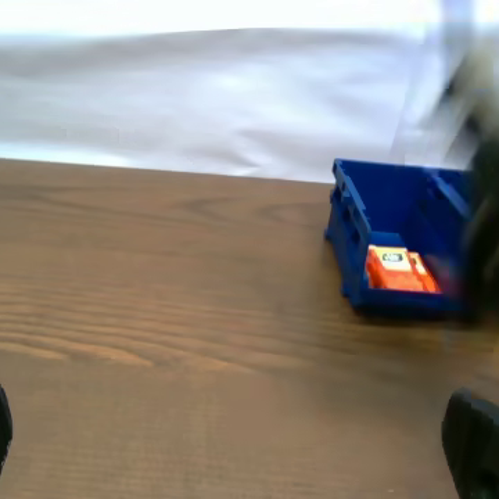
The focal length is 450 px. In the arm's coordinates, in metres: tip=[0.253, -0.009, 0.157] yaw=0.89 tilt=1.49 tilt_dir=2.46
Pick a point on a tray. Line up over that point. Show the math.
Tray: at (366, 237)
Where the gripper would land: below the image
Offset right in the image ≈ 0.109 m
Offset up in the image ≈ 0.254 m
Image right, in the arm's axes = (cos(yaw), sin(yaw)) = (cos(0.89), sin(0.89)) = (0.629, 0.777)
Image up, in the arm's axes = (-sin(yaw), cos(yaw)) = (-0.777, 0.629)
Move = offset right · image right + offset up · image up = 0.109 · (0.629, 0.777) + 0.254 · (-0.777, 0.629) = (-0.129, 0.244) m
Goal = tip + move = (0.253, -0.009) + (-0.129, 0.244) = (0.124, 0.235) m
Length of the move = √((-0.129)² + 0.244²) = 0.276 m
Lined up already (within 0.02 m)? 0.276 ≥ 0.02, so no
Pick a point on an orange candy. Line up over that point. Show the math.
Orange candy: at (401, 268)
Where the gripper would land: below the image
Offset right in the image ≈ 0.153 m
Offset up in the image ≈ 0.275 m
Image right, in the arm's axes = (cos(yaw), sin(yaw)) = (cos(0.89), sin(0.89)) = (0.629, 0.777)
Image up, in the arm's axes = (-sin(yaw), cos(yaw)) = (-0.777, 0.629)
Move = offset right · image right + offset up · image up = 0.153 · (0.629, 0.777) + 0.275 · (-0.777, 0.629) = (-0.117, 0.292) m
Goal = tip + move = (0.253, -0.009) + (-0.117, 0.292) = (0.136, 0.283) m
Length of the move = √((-0.117)² + 0.292²) = 0.315 m
Lined up already (within 0.02 m)? 0.315 ≥ 0.02, so no
